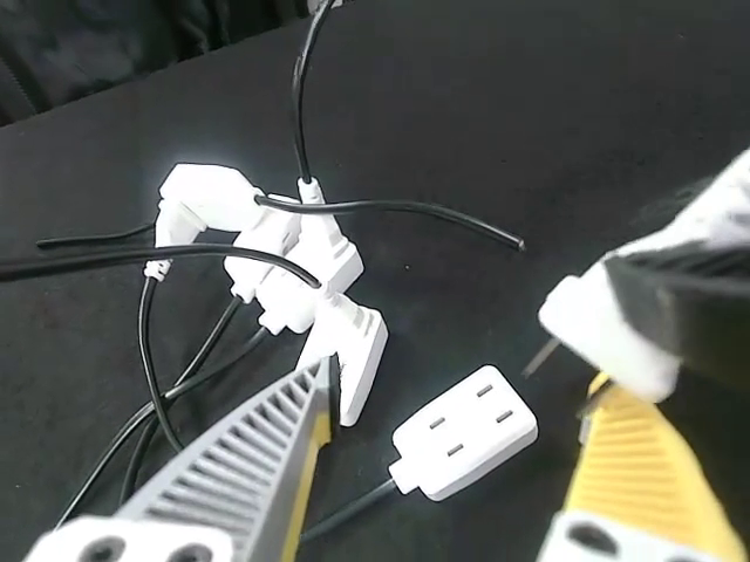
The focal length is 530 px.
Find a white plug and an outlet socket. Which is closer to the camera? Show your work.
White plug: at (600, 334), depth: about 10.4 cm
Outlet socket: at (463, 434), depth: about 20.1 cm
Comparison: 10.4 < 20.1
Closer to the camera: white plug
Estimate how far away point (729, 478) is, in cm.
19.5
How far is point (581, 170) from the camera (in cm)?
28.2
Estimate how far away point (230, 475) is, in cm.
8.7
